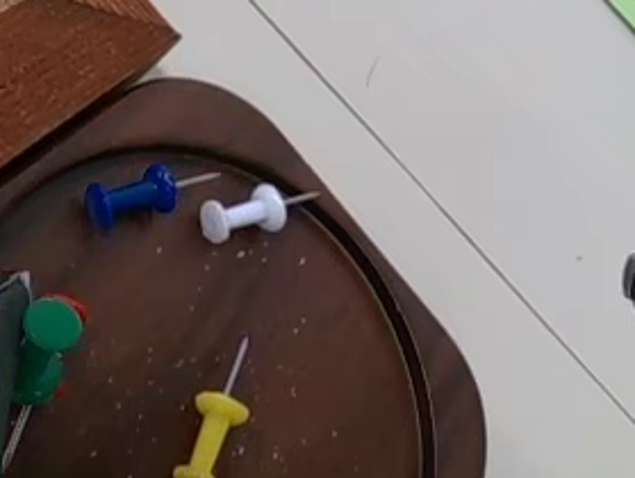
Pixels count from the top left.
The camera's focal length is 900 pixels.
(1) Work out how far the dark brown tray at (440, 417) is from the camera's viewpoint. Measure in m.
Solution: 0.177
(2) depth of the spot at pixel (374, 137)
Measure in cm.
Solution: 21.8
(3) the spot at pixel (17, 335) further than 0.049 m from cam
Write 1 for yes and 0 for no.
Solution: 1
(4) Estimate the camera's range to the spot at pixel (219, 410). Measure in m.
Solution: 0.147
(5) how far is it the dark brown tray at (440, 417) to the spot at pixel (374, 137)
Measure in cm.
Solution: 7.2
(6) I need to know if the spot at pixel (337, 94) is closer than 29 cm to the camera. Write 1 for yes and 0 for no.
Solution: 1
